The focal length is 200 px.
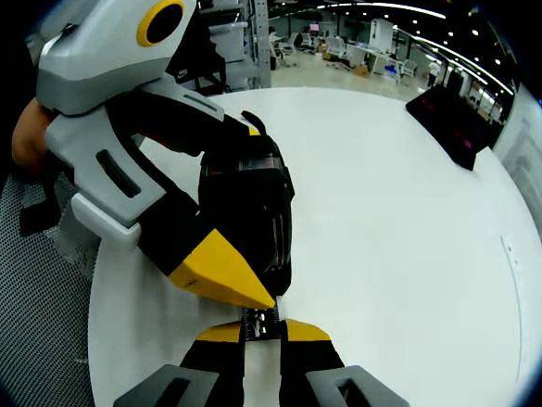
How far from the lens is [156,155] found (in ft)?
0.86

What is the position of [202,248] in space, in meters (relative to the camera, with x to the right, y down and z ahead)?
(-0.028, 0.019, 0.076)

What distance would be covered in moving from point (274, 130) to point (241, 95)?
0.19m

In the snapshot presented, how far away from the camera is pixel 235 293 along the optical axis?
0.08 metres

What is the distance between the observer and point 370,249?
0.15 meters

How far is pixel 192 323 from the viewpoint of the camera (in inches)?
4.80

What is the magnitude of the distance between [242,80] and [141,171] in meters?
1.16

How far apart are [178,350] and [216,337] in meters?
0.07

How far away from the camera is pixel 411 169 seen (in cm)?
22.4

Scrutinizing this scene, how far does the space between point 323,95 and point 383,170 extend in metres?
0.24

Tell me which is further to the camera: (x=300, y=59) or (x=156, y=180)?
(x=300, y=59)

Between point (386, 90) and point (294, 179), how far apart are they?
350.2 cm

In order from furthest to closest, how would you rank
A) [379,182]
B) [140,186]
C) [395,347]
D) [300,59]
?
1. [300,59]
2. [379,182]
3. [395,347]
4. [140,186]

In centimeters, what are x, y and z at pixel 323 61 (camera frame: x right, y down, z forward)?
(113.3, -304.4, 327.1)

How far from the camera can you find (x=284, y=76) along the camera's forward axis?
8.453ft

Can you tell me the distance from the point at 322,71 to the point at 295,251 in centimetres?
367.5

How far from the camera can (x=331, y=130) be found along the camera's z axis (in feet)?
0.88

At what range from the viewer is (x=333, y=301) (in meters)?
0.13

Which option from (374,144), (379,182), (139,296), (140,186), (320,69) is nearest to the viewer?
(140,186)

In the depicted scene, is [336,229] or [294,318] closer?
[294,318]

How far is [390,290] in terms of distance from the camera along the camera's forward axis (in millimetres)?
130

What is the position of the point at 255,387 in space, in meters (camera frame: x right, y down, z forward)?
(-0.009, 0.125, 0.090)
